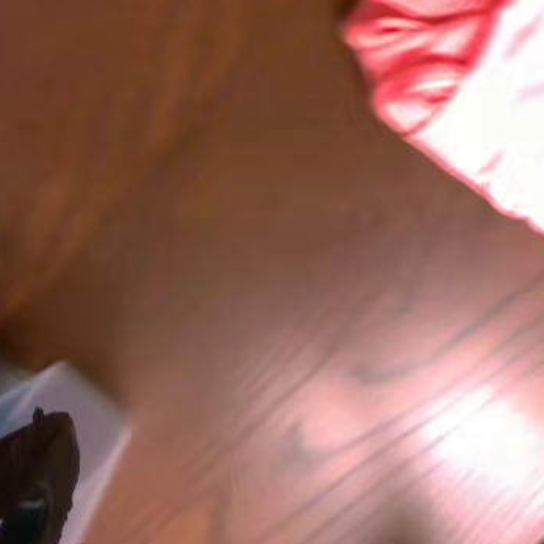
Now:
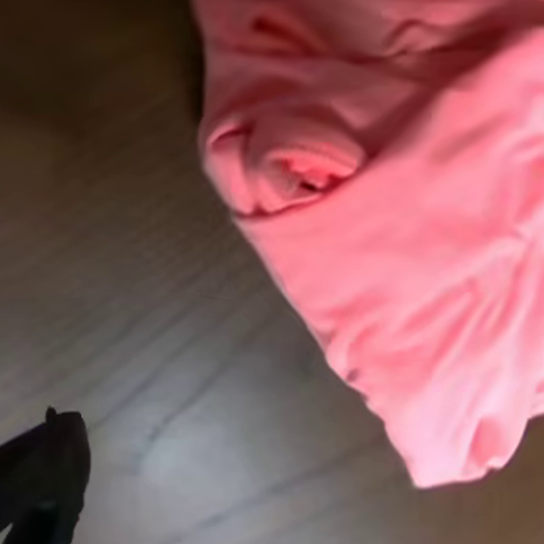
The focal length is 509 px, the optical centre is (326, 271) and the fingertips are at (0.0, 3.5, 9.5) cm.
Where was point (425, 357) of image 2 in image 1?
out of view
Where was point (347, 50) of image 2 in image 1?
[434, 18]
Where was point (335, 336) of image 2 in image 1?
[491, 184]
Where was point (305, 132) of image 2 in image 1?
[423, 71]
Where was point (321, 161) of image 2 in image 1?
[437, 83]
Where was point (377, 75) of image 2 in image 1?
[455, 23]
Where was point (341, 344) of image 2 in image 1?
[498, 188]
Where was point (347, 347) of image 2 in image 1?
[503, 189]
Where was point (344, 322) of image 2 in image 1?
[493, 173]
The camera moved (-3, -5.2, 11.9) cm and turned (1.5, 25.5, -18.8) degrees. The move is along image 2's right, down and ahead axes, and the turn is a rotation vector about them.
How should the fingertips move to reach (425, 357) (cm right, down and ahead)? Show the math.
Same point in image 1: out of view, so can't triangulate
Estimated depth ≈ 18.4 cm
Right of the camera = (x - centre x) × depth / focal length = (425 - 326) × 18.4 / 509 = 3.6 cm
Down from the camera = (y - centre y) × depth / focal length = (357 - 271) × 18.4 / 509 = 3.1 cm
Offset = (right, down, depth) - fingertips = (3.6, 3.1, 18.4) - (0.0, 3.5, 9.5) = (3.6, -0.4, 8.9) cm
Would the fingertips close on that exact spot? no
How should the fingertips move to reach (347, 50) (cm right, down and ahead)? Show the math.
Same point in image 1: (434, 18)
Lens distortion: small
Corrected for the turn = (434, 18) rotated by (-1.5, -25.5, 18.8) degrees = (280, 51)
Parallax in x = 280 - 347 = -67 px
Pixels from centre = 280 - 326 = -46 px
Depth = (focal length × move right - pixels from centre × move ahead) / parallax = (509 × (-3) - (-46) × 11.9) / (-67) = (-1527 - (-547.4)) / (-67) = -979.6 / (-67) = 14.6 cm
Right of the camera = (x - centre x) × depth / focal length = (347 - 326) × 14.6 / 509 = 0.6 cm
Down from the camera = (y - centre y) × depth / focal length = (50 - 271) × 14.6 / 509 = -6.3 cm
Offset = (right, down, depth) - fingertips = (0.6, -6.3, 14.6) - (0.0, 3.5, 9.5) = (0.6, -9.8, 5.1) cm
Would the fingertips close on that exact spot? no
